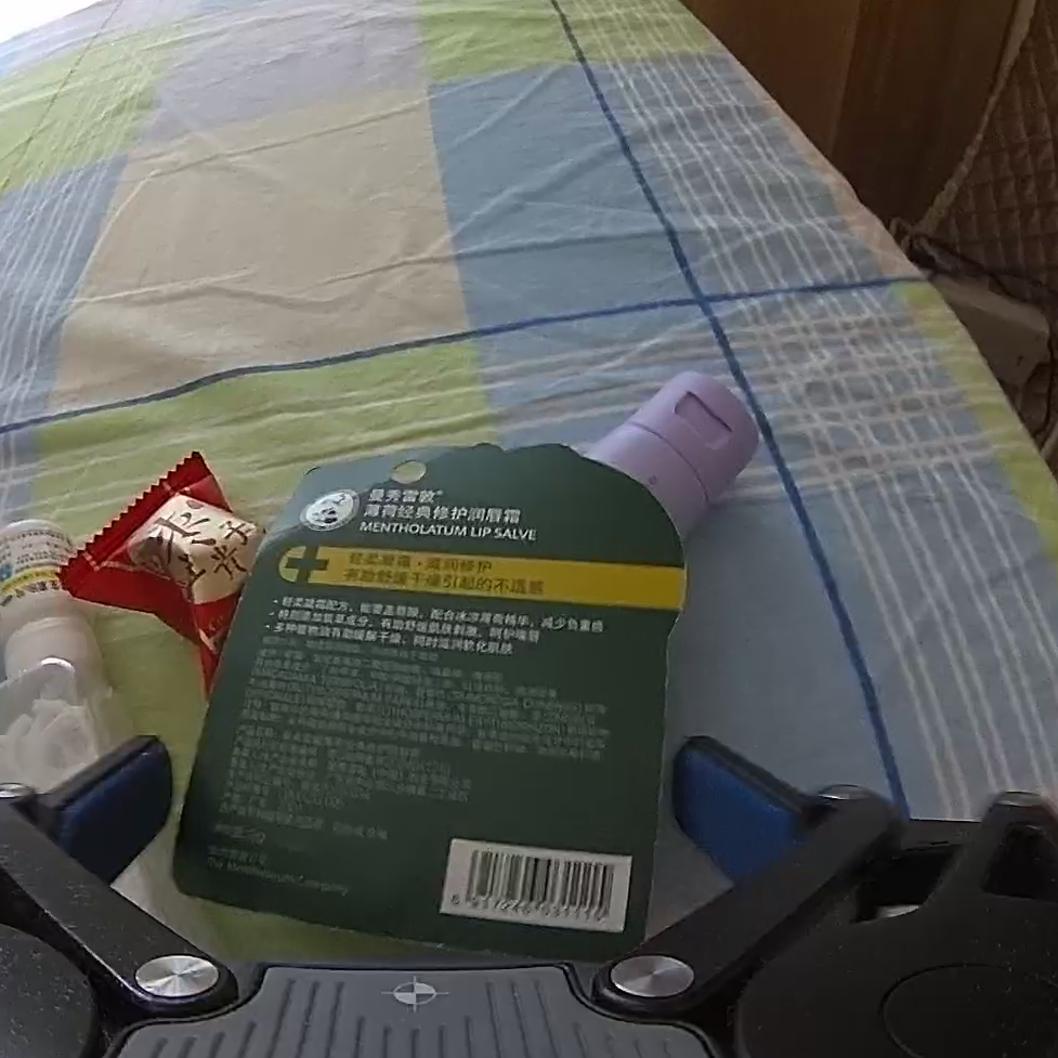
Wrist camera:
Query: Checking: how far is the small white bottle from my camera right now? Measure in mm. Reply in plain English.
Result: Measured from the camera, the small white bottle is 189 mm away.
Query: Checking: how far is the red sweet wrapper from my camera right now? Measure in mm. Reply in plain English.
Result: Measured from the camera, the red sweet wrapper is 186 mm away.
Query: Checking: how far is the checked counter cloth from my camera right now? Measure in mm. Reply in plain English.
Result: Measured from the camera, the checked counter cloth is 287 mm away.
Query: Checking: how far is the purple tube from my camera right now? Measure in mm. Reply in plain English.
Result: Measured from the camera, the purple tube is 184 mm away.
Query: Checking: how far is the lip salve packet from my camera right now? Measure in mm. Reply in plain English.
Result: Measured from the camera, the lip salve packet is 150 mm away.
Query: the lip salve packet, width
Measure in mm. Reply in plain English.
Result: The lip salve packet is roughly 86 mm across.
